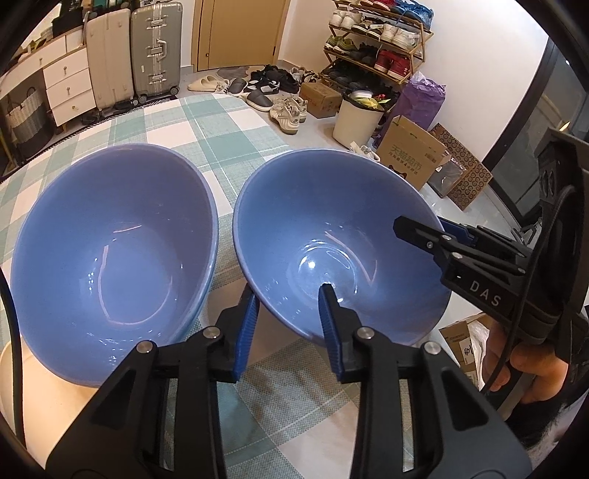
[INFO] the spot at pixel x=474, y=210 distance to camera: 148 centimetres
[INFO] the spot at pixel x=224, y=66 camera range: 207 centimetres
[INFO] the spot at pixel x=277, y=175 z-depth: 18 centimetres
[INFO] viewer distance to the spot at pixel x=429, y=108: 118 centimetres
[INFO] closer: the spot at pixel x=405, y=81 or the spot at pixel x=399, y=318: the spot at pixel x=399, y=318
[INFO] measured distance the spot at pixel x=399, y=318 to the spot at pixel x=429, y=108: 164 centimetres
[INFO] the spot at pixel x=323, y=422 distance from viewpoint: 15 centimetres
